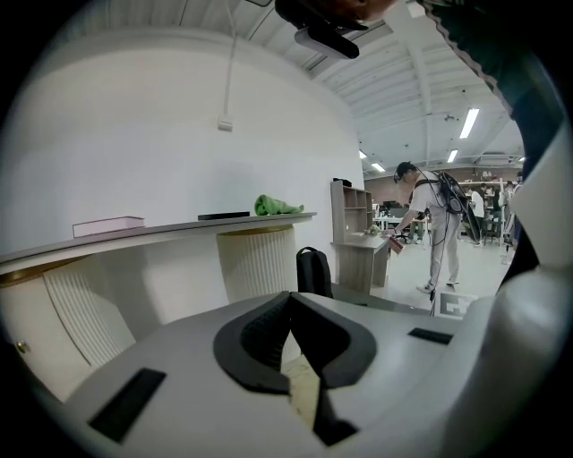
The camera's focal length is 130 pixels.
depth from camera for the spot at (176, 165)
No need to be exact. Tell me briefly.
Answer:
Maybe 513 millimeters.
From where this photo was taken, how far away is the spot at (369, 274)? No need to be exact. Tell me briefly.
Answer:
Maybe 1041 millimeters.
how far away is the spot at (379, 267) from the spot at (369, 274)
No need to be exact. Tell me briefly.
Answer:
roughly 604 millimeters
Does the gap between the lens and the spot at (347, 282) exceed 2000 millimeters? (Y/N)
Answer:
N
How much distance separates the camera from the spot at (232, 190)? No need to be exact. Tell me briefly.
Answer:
About 690 millimeters.
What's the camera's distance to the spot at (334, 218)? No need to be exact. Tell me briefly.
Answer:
Estimated at 1258 millimeters.
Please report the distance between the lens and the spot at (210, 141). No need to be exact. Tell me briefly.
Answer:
598 millimeters, roughly.
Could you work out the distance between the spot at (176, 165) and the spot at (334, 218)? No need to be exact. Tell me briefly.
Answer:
roughly 1258 millimeters
